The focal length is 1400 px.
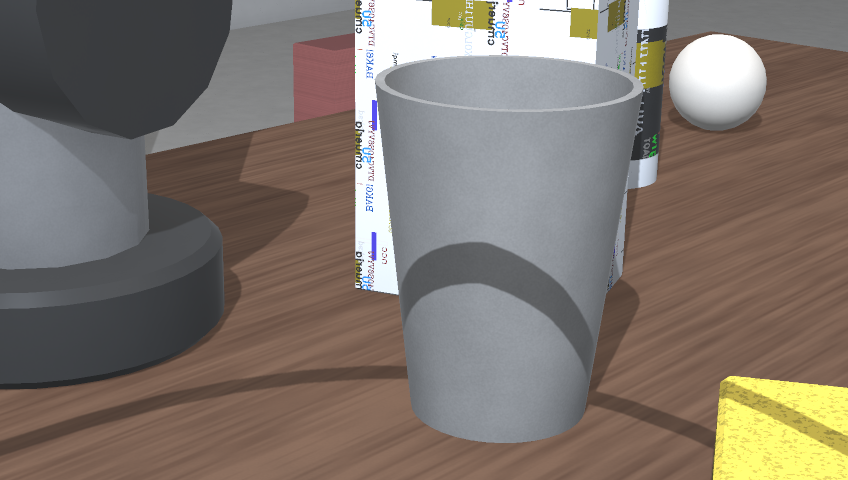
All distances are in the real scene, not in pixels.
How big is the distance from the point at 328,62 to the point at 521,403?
2813 mm

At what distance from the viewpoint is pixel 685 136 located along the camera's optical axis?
82.4 centimetres

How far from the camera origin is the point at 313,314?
546 mm

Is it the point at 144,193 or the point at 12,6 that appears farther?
the point at 144,193

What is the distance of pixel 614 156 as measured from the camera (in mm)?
418

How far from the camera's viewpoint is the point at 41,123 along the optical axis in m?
0.474

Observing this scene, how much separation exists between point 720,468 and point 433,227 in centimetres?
11.3

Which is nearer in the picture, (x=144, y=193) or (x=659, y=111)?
(x=144, y=193)

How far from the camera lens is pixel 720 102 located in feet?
2.651

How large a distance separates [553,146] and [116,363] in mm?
178

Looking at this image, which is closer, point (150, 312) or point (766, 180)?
point (150, 312)

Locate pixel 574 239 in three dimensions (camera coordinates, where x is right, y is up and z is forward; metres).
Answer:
(0.045, 0.000, 0.420)

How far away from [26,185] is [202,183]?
23.8 cm

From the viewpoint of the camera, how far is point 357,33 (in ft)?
1.770

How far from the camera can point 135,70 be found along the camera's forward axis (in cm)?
47.2

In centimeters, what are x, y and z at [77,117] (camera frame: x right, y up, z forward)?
(-11.3, 4.0, 45.5)

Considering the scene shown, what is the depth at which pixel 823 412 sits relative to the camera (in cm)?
39.7

